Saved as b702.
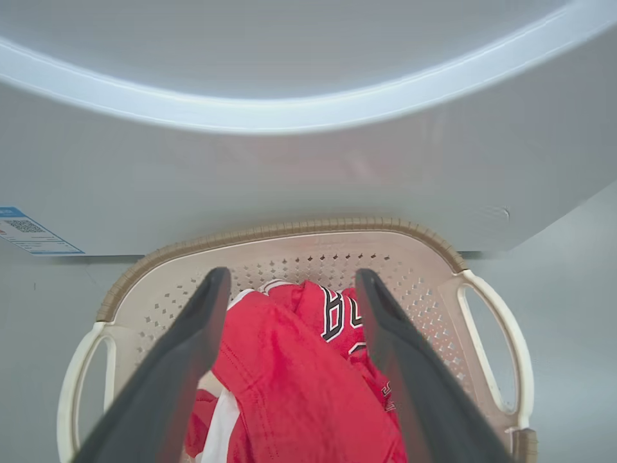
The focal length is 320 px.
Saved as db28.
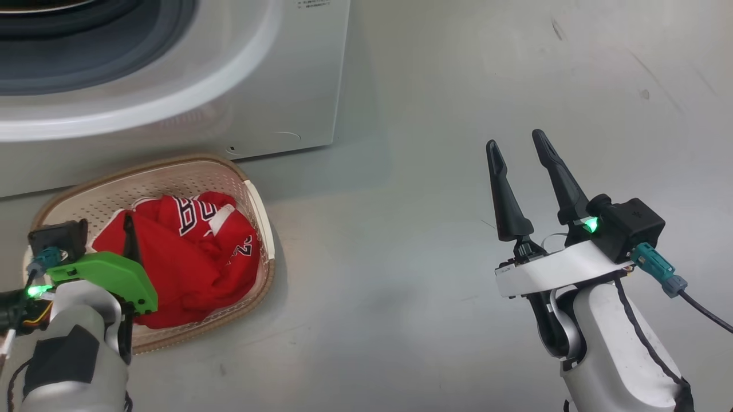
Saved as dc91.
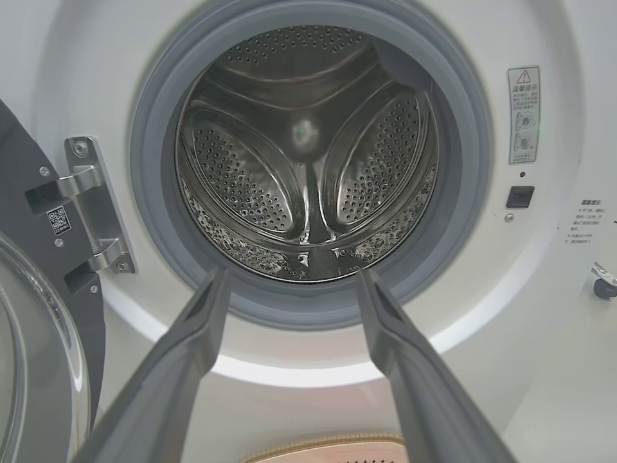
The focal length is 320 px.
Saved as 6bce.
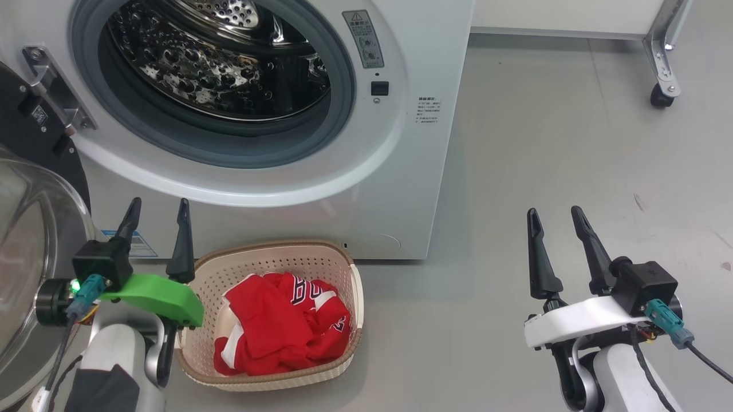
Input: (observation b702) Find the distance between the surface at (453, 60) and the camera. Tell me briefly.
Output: The depth of the surface at (453, 60) is 159 mm.
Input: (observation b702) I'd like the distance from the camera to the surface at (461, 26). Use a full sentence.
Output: The estimated depth of the surface at (461, 26) from the camera is 142 mm.
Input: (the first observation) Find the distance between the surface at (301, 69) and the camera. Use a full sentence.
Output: The range from the camera to the surface at (301, 69) is 164 mm.
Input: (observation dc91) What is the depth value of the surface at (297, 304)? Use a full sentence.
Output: From the lens, the surface at (297, 304) is about 334 mm away.
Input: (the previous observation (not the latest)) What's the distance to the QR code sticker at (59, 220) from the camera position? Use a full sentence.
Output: The estimated depth of the QR code sticker at (59, 220) from the camera is 233 mm.
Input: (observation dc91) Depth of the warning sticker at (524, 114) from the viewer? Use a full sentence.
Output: From where the picture was taken, the warning sticker at (524, 114) is about 233 mm away.
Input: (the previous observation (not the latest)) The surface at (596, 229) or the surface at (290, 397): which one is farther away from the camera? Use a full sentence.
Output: Of the surface at (596, 229) and the surface at (290, 397), the more distant from the viewpoint is the surface at (290, 397).
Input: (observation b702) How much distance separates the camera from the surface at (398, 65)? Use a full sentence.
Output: From where the picture was taken, the surface at (398, 65) is about 162 mm away.
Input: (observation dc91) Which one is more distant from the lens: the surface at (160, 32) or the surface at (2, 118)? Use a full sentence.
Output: Of the surface at (160, 32) and the surface at (2, 118), the one farther from the camera is the surface at (160, 32).
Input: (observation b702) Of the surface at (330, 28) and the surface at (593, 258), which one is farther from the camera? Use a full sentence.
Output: Of the surface at (593, 258) and the surface at (330, 28), the one with the larger depth is the surface at (593, 258).
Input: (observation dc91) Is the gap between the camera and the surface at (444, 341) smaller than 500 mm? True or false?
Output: true
